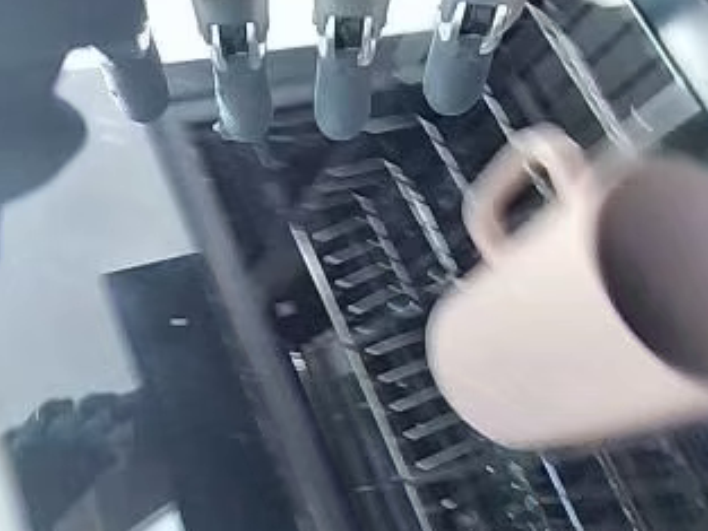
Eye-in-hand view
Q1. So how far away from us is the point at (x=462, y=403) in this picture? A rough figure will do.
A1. 32 centimeters.

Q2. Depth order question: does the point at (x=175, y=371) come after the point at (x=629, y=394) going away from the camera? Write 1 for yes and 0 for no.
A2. 1

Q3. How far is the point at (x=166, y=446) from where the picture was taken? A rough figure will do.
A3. 29 centimeters.

